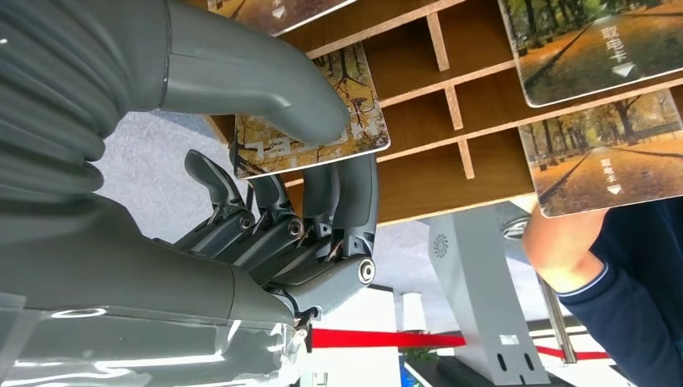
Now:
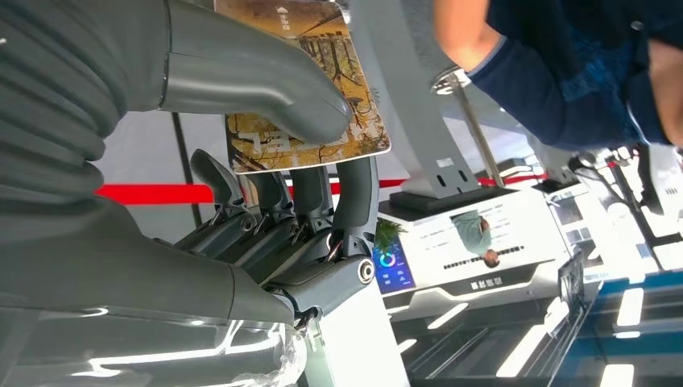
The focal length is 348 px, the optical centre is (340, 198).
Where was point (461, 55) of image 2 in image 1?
[553, 276]
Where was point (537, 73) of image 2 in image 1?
[647, 319]
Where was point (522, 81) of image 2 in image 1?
[625, 323]
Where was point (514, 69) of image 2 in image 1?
[616, 307]
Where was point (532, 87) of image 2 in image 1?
[639, 333]
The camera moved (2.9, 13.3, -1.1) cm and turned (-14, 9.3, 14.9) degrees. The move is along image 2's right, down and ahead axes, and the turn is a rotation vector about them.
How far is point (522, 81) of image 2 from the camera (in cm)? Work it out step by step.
Match in image 1: (625, 323)
Lens distortion: small
Corrected for the turn = (625, 323) rotated by (14, -9.3, -14.9) degrees = (544, 167)
Disparity in y = 167 − 81 = 86 px
Pixels from centre = 167 − 198 = -31 px
Depth = (focal length × move down − pixels from centre × move ahead) / disparity = (348 × 13.3 − (-31) × (-1.1)) / 86 = (4628.4 − 34.1) / 86 = 4594.3 / 86 = 53.4 cm
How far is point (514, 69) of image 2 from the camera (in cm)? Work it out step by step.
Match in image 1: (616, 307)
Lens distortion: small
Corrected for the turn = (616, 307) rotated by (14, -9.3, -14.9) degrees = (536, 155)
Disparity in y = 155 − 69 = 86 px
Pixels from centre = 155 − 198 = -43 px
Depth = (focal length × move down − pixels from centre × move ahead) / disparity = (348 × 13.3 − (-43) × (-1.1)) / 86 = (4628.4 − 47.3) / 86 = 4581.1 / 86 = 53.3 cm
